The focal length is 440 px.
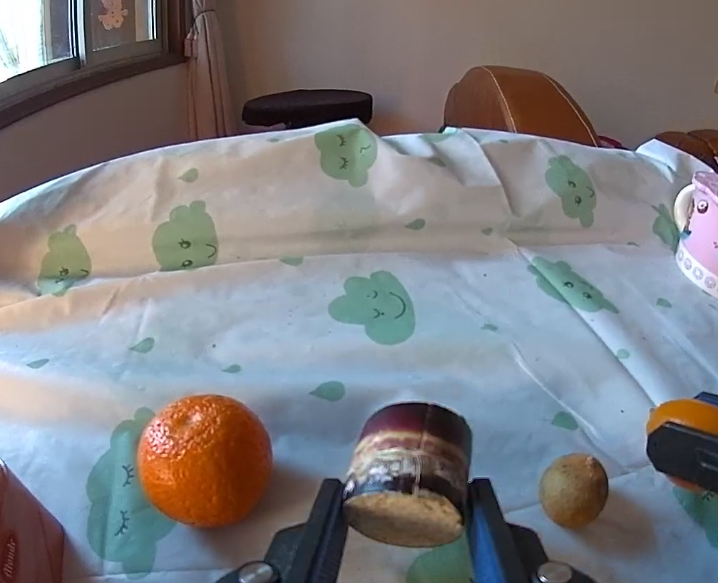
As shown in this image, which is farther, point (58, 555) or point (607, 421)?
point (607, 421)

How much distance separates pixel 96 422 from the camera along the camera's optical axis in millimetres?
161

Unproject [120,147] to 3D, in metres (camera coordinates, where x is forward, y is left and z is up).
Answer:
(1.524, 0.964, 0.626)

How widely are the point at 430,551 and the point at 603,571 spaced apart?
2.43 inches

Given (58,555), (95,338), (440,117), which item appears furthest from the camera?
(440,117)

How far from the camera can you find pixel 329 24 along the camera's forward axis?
2017 millimetres

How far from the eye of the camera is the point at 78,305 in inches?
8.94

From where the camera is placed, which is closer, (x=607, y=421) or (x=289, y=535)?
(x=289, y=535)

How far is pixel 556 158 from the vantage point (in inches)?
12.77

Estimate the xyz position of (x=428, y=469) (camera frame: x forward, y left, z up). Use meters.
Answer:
(0.096, -0.016, -0.042)

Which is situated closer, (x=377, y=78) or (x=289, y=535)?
(x=289, y=535)

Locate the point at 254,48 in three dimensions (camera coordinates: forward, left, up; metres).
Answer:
(2.101, 0.595, 1.364)

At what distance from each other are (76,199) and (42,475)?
0.655ft

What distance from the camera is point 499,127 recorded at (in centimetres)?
118.4

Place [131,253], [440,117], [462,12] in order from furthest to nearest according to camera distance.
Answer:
[440,117]
[462,12]
[131,253]

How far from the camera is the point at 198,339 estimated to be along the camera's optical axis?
208 millimetres

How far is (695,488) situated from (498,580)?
10.0 cm

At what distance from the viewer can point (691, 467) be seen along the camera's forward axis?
10.0cm

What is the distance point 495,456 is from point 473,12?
7.848 ft

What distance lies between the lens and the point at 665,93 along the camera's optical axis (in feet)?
6.20

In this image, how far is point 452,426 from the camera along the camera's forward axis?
10.8 centimetres

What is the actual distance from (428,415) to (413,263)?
0.17 metres

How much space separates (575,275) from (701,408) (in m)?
0.16
